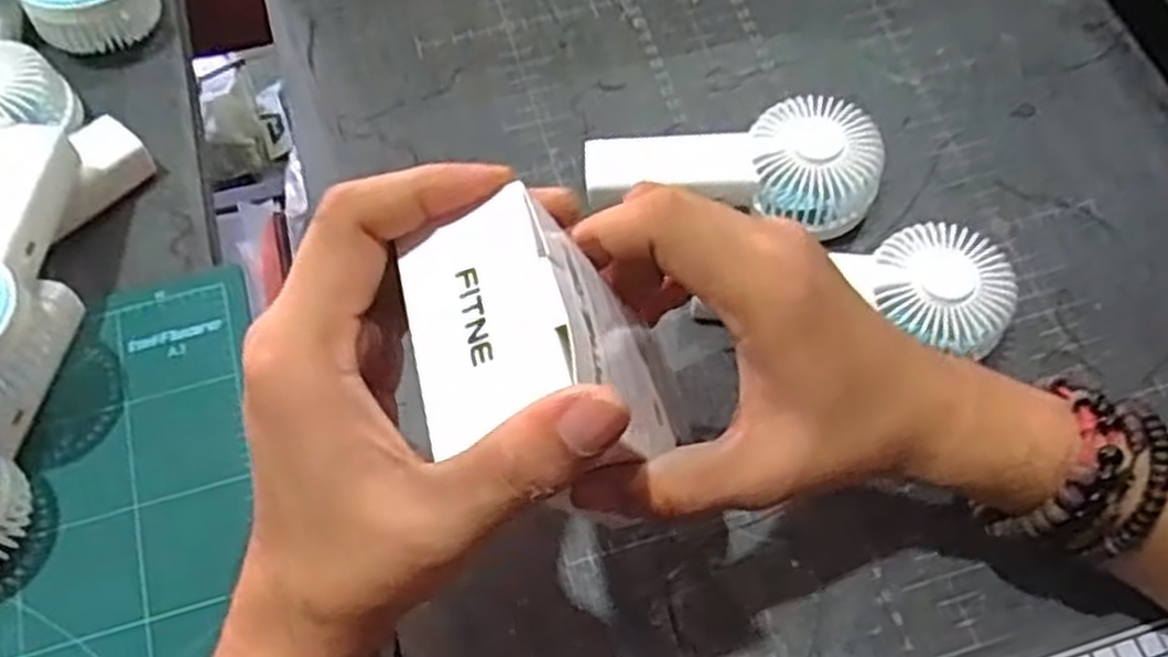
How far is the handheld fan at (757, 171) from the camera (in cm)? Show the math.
Edge pixels: (587, 141), (882, 181)
Physical span ≈ 14.4 cm
Apparent span = √((882 - 587)² + (181 - 141)²) = 298 px
Focal length ≈ 870 px
Depth = focal length × physical span / apparent span = 870 × 14.4 / 298 = 42.0 cm
